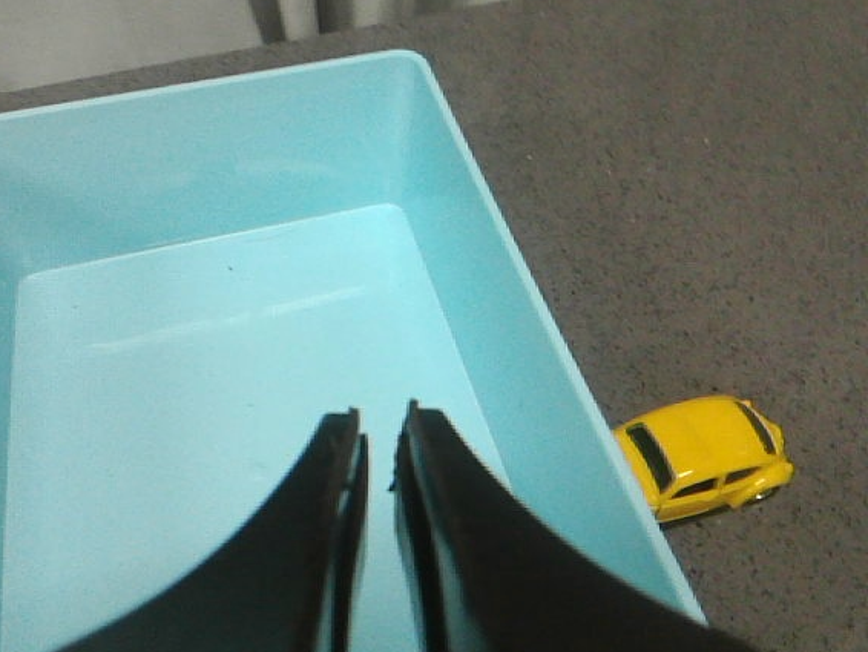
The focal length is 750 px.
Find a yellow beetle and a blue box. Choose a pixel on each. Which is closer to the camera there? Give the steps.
Yellow beetle: at (703, 456), depth ≈ 30.9 cm
Blue box: at (143, 281), depth ≈ 40.9 cm
Depths: 30.9 < 40.9
Closer to the camera: yellow beetle
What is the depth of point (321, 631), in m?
0.064
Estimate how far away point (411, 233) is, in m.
0.428
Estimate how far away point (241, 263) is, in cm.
41.6
